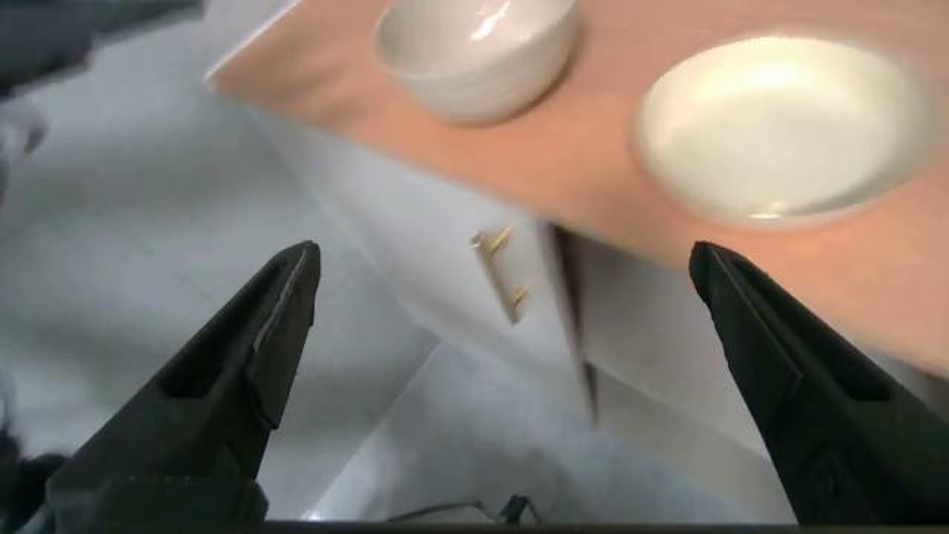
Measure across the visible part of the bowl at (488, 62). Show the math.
Real size ≈ 13.0 cm
Opposite edges: (378, 62), (565, 62)
Apparent size = 565 − 378 = 187 px
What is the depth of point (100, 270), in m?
0.56
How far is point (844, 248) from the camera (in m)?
0.25
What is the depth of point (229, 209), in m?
0.64
